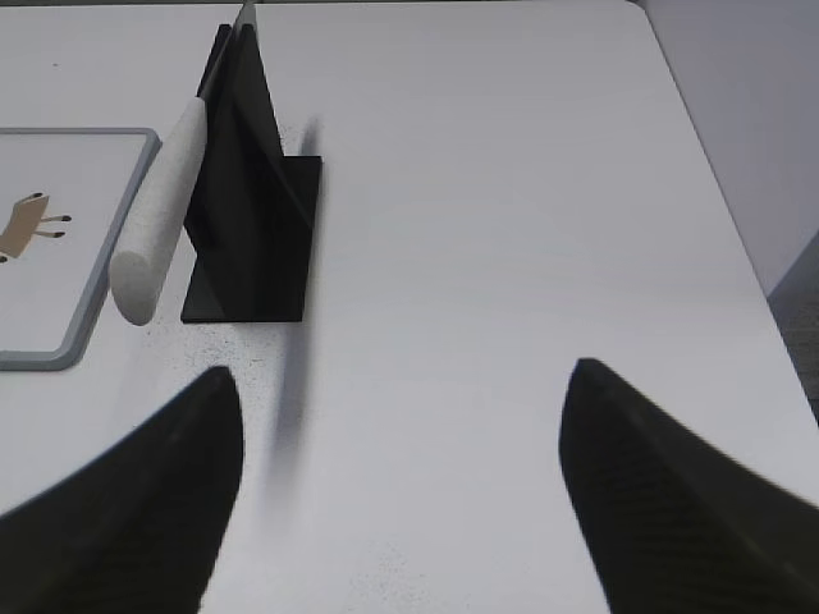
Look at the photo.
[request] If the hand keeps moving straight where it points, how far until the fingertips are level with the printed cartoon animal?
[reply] approximately 0.341 m
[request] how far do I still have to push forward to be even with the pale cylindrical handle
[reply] approximately 0.137 m
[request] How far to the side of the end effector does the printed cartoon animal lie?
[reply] left: 0.265 m
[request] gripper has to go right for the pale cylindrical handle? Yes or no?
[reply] no
